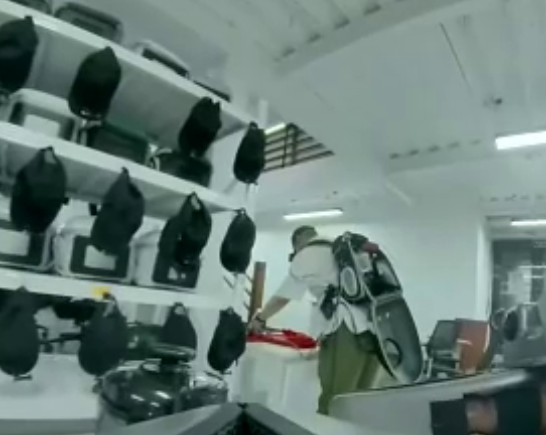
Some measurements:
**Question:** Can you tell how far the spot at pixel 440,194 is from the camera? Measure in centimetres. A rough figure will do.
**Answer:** About 429 centimetres

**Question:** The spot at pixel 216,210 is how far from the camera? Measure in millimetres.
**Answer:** About 1387 millimetres

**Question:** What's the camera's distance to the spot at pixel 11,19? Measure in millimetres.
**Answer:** About 702 millimetres

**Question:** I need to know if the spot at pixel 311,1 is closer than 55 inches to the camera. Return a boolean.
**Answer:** False

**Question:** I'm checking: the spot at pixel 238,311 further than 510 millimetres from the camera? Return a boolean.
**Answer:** True

